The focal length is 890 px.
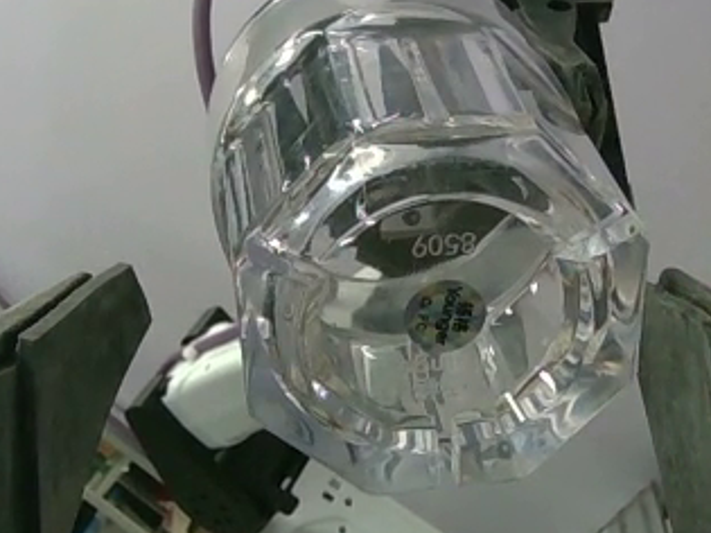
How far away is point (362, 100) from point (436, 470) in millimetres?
62

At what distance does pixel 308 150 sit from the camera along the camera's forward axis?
143mm

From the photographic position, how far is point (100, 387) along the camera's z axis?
0.466ft

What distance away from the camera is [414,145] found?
0.425 feet

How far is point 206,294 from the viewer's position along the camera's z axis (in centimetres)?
88.8

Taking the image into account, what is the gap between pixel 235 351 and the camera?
0.525 metres

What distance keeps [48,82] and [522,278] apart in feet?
2.621

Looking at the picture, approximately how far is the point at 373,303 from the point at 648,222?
721 mm

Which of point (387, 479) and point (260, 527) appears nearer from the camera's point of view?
point (387, 479)

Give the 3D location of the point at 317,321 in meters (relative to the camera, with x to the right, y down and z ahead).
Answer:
(-0.006, 0.009, 0.146)

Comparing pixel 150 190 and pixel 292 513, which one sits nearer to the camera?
pixel 292 513

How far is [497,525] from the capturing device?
95.9 centimetres

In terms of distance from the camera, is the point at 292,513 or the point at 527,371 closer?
the point at 527,371

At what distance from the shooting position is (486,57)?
0.152m

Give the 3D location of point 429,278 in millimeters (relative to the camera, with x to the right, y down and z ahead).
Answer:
(12, 2, 141)

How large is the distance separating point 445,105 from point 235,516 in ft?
1.632

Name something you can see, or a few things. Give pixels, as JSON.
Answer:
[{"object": "glass", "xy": [432, 278]}]

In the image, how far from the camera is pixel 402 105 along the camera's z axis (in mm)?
139
